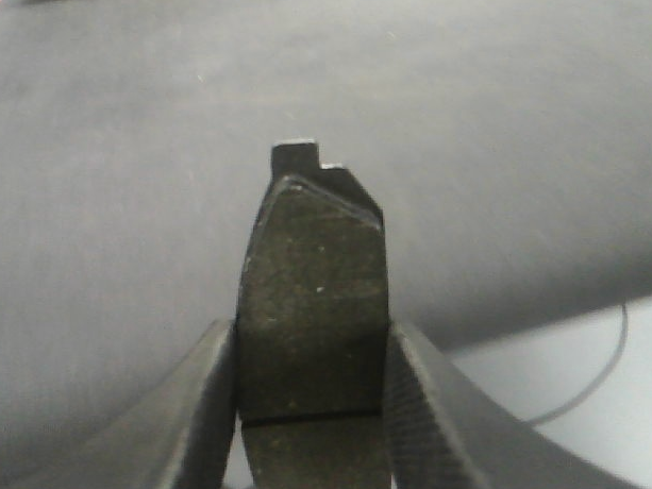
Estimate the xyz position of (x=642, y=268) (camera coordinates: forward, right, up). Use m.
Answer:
(0.421, 0.248, -0.018)

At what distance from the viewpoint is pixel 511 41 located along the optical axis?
658mm

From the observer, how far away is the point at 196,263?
440 mm

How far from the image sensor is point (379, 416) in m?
0.121

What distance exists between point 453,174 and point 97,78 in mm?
498

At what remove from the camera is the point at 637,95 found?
552 millimetres

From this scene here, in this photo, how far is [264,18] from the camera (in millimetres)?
786

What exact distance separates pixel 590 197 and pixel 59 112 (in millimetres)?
596

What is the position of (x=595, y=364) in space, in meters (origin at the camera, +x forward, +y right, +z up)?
(1.254, 0.623, -0.277)

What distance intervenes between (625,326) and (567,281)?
1.074 m

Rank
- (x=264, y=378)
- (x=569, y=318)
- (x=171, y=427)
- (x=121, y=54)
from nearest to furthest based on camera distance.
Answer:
(x=171, y=427) < (x=264, y=378) < (x=569, y=318) < (x=121, y=54)

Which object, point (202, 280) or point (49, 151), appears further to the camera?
point (49, 151)

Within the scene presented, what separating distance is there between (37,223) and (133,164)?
10.9 centimetres

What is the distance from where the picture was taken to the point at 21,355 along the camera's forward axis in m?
0.393

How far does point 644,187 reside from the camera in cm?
45.6

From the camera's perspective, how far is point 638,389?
120.1 cm

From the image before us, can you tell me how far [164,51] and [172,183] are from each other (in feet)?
1.039

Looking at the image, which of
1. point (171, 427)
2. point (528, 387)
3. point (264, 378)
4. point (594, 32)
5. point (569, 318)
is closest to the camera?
point (171, 427)

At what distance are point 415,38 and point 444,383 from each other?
0.679m

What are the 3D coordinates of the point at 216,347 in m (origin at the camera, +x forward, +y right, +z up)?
(0.103, -0.021, -0.020)

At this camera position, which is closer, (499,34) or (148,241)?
(148,241)

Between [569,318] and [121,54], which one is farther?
[121,54]

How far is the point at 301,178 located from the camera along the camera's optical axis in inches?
4.42
